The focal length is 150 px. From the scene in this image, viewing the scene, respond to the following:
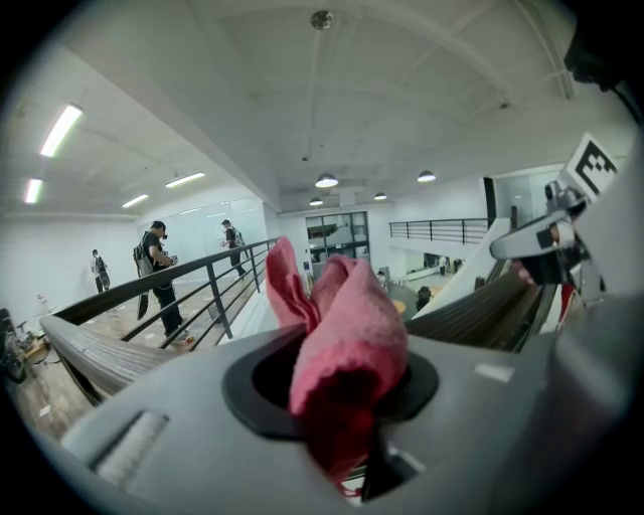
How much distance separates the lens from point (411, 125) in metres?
2.93

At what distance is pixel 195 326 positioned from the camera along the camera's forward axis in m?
1.65

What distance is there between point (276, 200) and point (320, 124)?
3104 mm

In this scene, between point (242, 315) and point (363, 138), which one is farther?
point (363, 138)

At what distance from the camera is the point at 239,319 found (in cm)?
167.4

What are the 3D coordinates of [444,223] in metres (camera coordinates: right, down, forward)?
(4.401, -0.948, 4.571)

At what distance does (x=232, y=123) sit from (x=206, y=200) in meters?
3.51

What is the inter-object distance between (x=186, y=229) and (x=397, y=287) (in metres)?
9.80

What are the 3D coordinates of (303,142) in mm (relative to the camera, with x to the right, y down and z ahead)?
(-527, -2947, 3604)

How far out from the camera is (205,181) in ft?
12.64

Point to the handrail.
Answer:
(92,347)

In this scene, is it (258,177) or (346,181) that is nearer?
(258,177)

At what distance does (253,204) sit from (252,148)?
2.04 metres

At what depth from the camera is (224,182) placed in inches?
157.29

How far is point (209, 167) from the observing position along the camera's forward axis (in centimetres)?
361.6

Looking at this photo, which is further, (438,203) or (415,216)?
(415,216)

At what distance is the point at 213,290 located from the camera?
48.61 inches

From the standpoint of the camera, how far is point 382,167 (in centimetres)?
548.6
